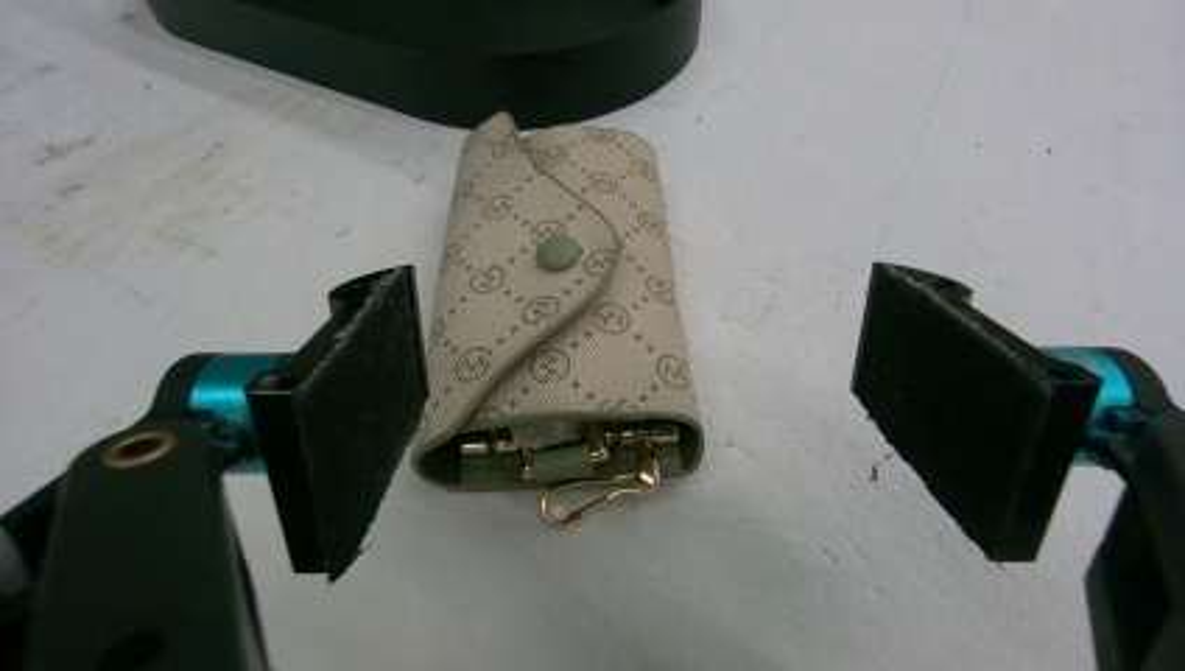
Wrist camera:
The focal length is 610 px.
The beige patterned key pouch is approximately 5.7cm in width.
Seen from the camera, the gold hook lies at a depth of 13.4cm.
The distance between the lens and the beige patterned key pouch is 12.3cm.
